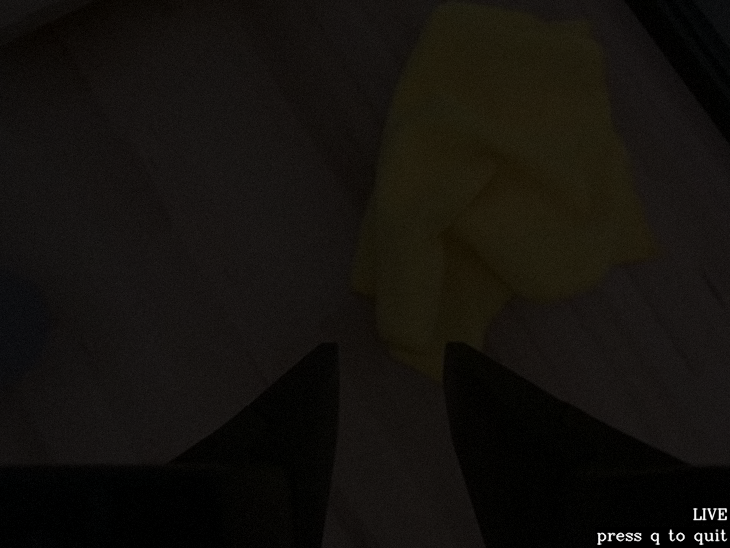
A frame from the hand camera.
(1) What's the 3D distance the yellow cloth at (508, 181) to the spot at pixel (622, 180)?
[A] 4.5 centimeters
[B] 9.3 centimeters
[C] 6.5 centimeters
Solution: [B]
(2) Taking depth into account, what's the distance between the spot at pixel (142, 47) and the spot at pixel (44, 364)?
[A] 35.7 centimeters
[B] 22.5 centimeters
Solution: [B]
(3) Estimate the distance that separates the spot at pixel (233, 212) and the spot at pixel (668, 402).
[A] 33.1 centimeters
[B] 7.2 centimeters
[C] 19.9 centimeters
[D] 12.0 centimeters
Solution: [A]
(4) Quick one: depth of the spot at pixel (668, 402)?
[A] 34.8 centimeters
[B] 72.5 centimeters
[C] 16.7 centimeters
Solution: [A]
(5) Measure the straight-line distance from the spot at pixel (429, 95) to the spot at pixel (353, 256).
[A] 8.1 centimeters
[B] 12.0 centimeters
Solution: [B]
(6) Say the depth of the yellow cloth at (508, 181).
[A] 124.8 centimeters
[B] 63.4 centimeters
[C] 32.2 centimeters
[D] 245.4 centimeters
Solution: [C]
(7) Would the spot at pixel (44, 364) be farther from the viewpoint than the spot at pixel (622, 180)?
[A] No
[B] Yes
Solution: [A]
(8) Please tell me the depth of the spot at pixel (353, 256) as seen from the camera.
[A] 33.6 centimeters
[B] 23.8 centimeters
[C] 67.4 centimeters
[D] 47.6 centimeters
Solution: [A]
